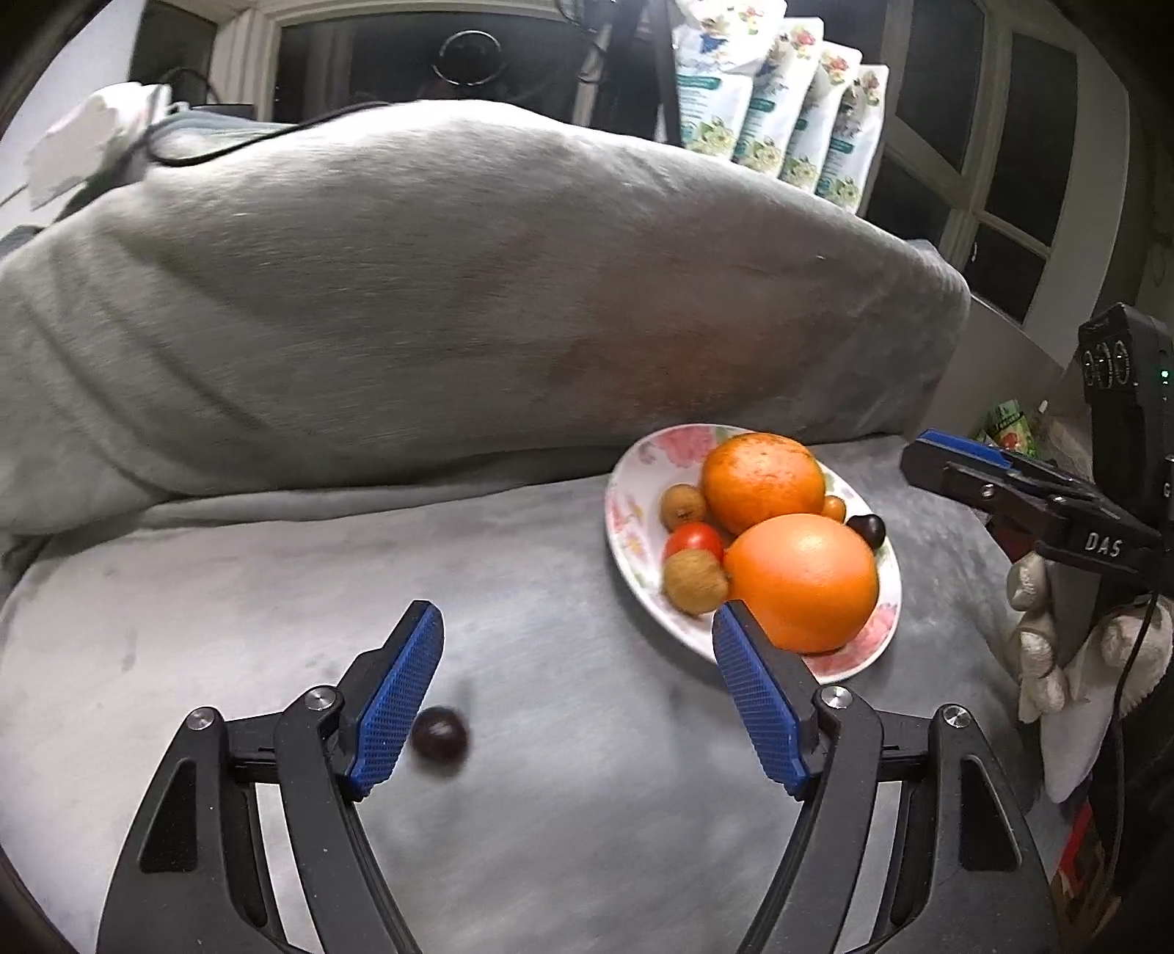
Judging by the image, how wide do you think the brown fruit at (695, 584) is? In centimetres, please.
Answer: Approx. 2.6 centimetres
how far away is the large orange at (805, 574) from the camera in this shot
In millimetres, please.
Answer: Approx. 164 millimetres
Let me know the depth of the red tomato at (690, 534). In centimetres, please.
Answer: Approx. 21.3 centimetres
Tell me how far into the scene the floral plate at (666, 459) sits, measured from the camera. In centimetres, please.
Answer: Approx. 26.2 centimetres
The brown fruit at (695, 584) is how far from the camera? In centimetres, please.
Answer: Approx. 17.9 centimetres
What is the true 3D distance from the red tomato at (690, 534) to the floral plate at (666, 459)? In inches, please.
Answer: Approx. 2.5 inches
